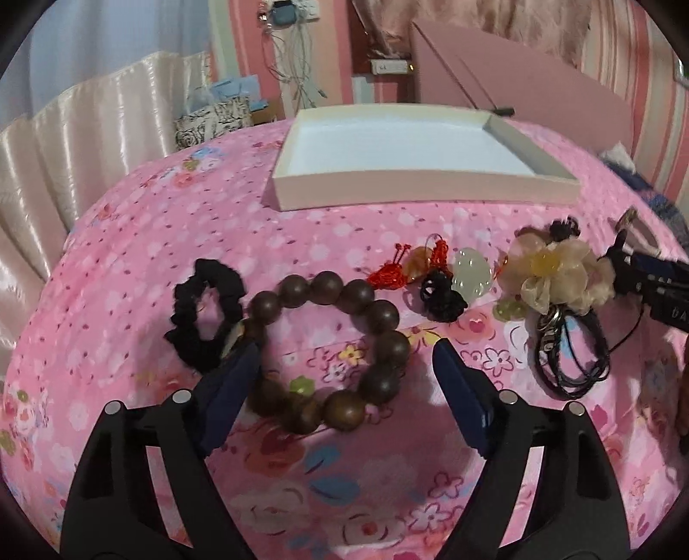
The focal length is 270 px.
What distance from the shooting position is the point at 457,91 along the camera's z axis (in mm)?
802

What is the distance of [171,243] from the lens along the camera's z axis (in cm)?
20.5

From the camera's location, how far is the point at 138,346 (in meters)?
0.137

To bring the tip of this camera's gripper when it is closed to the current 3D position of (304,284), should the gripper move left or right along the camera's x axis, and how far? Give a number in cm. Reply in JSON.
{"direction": "left", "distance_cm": 2.3}

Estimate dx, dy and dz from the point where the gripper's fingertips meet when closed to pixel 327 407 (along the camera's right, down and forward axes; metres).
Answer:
(-0.007, 0.022, -0.026)

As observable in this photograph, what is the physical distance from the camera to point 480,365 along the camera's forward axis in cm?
12.1

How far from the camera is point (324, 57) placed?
77.3 cm

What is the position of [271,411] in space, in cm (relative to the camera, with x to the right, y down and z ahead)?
(-3.4, 6.4, 10.9)

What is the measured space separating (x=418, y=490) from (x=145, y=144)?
68.2cm

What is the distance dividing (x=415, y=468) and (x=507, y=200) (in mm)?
234

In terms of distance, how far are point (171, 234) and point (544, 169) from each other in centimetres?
43.2

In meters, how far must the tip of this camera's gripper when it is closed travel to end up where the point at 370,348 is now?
0.015

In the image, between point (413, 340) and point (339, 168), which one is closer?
point (413, 340)

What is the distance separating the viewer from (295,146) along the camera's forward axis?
31.1cm

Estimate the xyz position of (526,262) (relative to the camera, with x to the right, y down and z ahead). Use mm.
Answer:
(119, -8, 144)

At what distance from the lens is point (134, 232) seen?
0.213 meters

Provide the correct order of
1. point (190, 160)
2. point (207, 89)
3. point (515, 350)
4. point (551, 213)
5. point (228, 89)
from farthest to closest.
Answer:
point (228, 89)
point (207, 89)
point (190, 160)
point (551, 213)
point (515, 350)

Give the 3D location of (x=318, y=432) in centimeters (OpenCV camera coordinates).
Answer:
(-1.2, 7.3, 10.8)

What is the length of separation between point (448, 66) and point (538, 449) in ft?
3.765

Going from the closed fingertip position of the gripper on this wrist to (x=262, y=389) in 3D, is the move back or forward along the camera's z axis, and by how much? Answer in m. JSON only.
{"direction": "back", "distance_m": 0.020}

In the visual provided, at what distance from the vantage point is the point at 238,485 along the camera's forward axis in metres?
0.087

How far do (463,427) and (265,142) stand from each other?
0.396 m

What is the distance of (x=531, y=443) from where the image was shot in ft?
0.145

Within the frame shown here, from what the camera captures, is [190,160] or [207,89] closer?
[190,160]

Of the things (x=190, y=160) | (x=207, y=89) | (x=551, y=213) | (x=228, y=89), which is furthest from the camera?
(x=228, y=89)

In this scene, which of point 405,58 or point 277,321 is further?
point 405,58

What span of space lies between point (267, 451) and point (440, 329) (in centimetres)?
11.0
